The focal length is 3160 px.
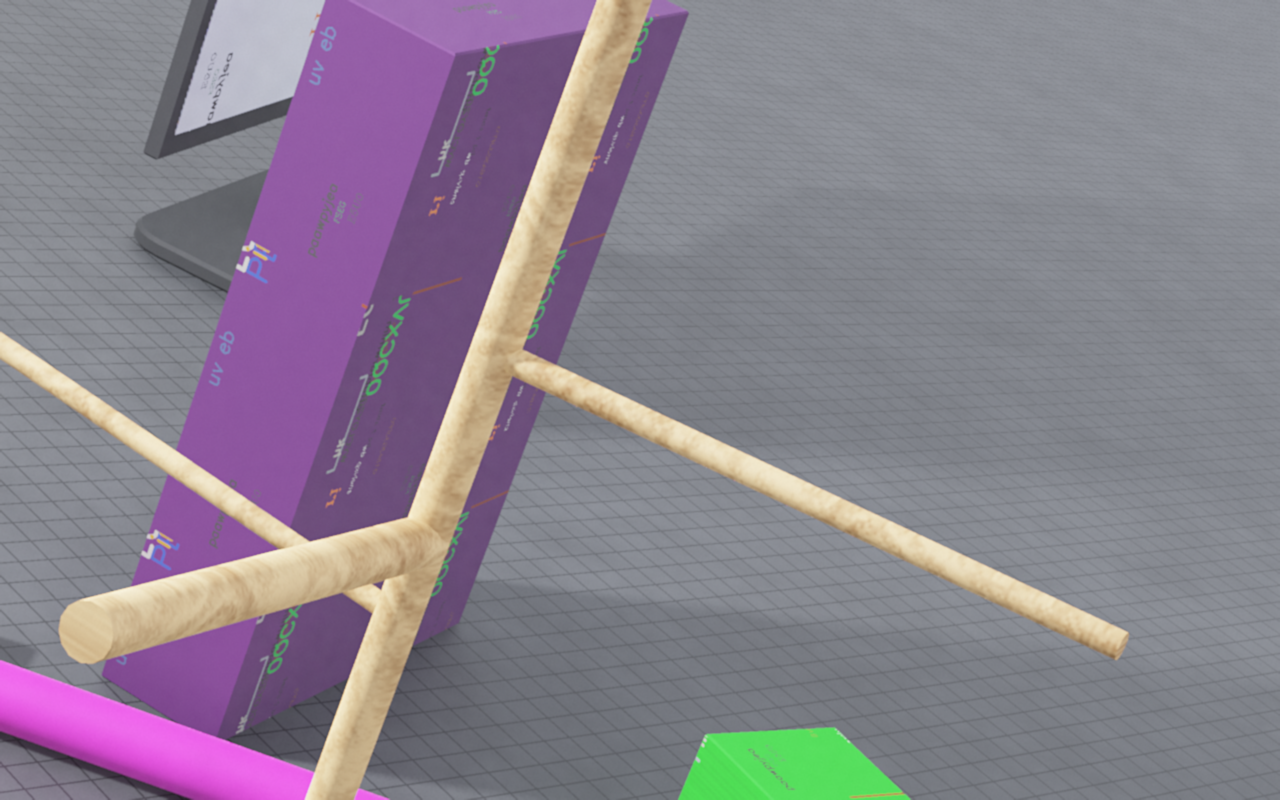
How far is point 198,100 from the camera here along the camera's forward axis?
57.55 inches

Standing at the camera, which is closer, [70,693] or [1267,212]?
[70,693]

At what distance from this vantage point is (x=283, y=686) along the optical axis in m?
1.271

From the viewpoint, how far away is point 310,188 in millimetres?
1170

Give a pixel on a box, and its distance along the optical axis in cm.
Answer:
[377,320], 118.2 cm

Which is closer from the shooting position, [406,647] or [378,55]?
[406,647]

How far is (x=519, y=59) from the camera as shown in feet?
3.874

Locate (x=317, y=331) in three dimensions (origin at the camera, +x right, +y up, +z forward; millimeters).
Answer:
(-121, 26, 1181)

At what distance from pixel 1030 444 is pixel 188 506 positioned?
77.7cm

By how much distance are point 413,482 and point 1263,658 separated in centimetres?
61.1

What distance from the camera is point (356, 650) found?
1.320 m

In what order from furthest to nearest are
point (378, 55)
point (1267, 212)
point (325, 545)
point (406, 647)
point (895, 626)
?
point (1267, 212)
point (895, 626)
point (378, 55)
point (406, 647)
point (325, 545)

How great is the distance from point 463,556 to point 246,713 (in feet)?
0.513

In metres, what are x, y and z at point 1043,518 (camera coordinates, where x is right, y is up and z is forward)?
(0.228, -0.067, 1.781)

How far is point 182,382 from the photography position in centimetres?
153.8

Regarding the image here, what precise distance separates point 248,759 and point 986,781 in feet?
1.334

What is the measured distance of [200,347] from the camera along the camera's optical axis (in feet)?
5.196

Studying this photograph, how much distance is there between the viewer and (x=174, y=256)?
5.456 ft
